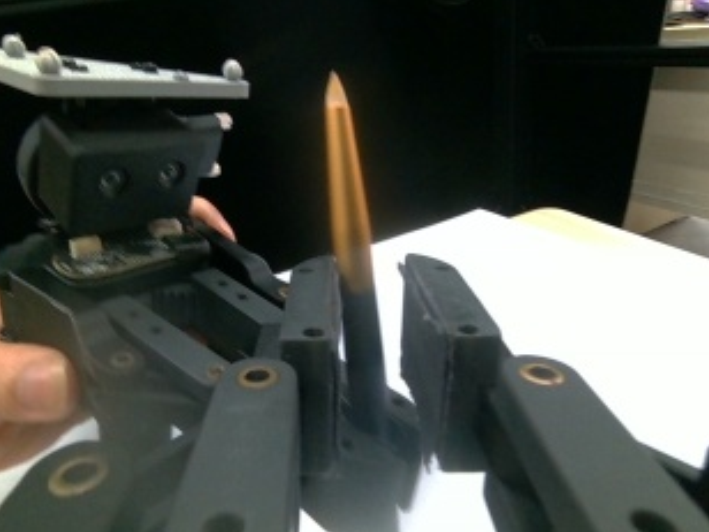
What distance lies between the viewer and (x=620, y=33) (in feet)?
3.68

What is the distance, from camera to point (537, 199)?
143.1 centimetres

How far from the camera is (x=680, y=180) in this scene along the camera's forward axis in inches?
57.63

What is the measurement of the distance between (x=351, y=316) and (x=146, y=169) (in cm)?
9.6

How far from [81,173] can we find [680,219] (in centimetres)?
219.8

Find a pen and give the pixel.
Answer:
[346,187]

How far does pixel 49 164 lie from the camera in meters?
0.14

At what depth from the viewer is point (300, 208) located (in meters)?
1.34

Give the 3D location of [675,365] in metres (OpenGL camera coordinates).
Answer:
(0.198, -0.061, -0.319)

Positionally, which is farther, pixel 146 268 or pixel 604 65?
pixel 604 65

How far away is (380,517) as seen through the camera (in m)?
0.09

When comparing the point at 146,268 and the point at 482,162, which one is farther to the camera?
the point at 482,162

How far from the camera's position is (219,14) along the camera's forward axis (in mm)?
1096

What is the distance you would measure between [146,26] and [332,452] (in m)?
1.17

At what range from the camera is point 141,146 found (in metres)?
0.15

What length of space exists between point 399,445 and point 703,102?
1601 mm

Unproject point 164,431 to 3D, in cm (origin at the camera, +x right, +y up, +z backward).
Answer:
(-4.4, -3.8, -11.3)

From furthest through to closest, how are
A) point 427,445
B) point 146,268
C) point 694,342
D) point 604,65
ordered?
point 604,65 > point 694,342 > point 146,268 > point 427,445
